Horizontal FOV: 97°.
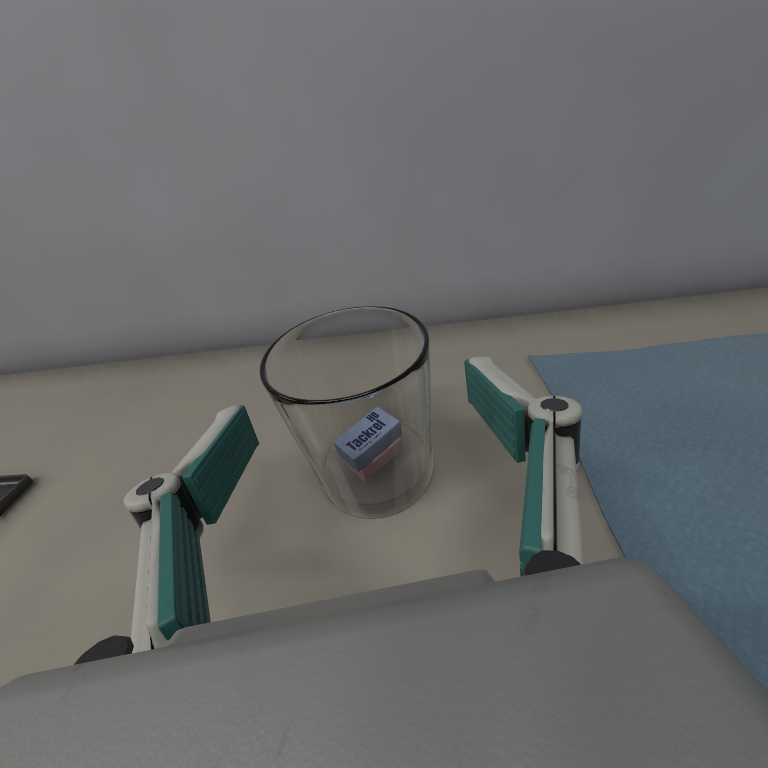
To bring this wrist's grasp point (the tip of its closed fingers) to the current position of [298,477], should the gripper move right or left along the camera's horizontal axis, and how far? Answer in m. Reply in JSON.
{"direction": "left", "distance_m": 0.043}

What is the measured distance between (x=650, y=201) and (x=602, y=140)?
65 mm

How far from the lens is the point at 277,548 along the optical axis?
0.185 meters

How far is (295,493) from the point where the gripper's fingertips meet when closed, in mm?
79

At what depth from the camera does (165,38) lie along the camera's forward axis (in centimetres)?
22.3

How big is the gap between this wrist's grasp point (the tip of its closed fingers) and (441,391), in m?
0.108

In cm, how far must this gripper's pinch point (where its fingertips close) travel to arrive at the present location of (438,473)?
7.0

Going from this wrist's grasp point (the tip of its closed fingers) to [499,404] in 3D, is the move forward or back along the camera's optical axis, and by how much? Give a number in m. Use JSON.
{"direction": "back", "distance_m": 0.037}

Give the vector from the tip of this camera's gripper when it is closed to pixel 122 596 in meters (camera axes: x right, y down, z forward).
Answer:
(-0.124, 0.098, 0.006)

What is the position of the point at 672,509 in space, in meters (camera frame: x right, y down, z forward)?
(0.141, 0.061, 0.167)

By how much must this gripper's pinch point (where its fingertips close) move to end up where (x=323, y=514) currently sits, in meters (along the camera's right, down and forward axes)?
(-0.022, 0.062, 0.025)

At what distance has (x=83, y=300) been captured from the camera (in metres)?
0.349

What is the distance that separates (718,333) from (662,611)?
12.77 inches

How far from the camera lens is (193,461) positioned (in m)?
0.132

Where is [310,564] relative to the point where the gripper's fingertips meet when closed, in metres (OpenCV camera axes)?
(-0.025, 0.079, 0.004)

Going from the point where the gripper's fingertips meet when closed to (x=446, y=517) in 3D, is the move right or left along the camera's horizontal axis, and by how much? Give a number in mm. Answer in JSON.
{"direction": "right", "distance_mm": 46}

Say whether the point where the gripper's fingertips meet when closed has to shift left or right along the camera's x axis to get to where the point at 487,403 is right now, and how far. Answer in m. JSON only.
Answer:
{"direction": "right", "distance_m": 0.058}

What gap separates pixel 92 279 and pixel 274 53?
0.266m

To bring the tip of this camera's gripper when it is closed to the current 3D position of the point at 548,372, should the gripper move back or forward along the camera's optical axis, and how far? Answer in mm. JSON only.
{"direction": "forward", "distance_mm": 86}

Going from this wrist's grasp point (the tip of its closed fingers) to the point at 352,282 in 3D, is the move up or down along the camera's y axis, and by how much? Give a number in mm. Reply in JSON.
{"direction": "up", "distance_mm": 109}
